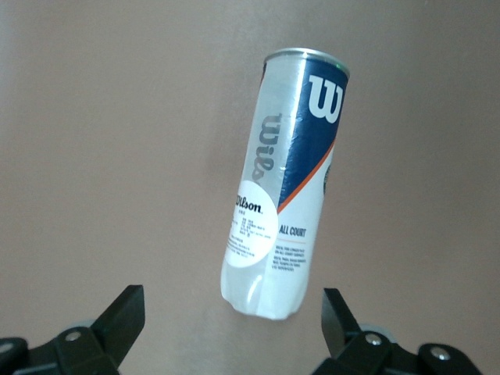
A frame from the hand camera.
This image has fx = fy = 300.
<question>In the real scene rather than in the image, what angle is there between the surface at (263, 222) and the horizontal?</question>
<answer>15°.</answer>
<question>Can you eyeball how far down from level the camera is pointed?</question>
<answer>88°.</answer>
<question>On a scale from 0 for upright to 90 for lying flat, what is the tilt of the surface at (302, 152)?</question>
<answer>78°.</answer>
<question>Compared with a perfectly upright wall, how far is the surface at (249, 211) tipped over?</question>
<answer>55°.</answer>
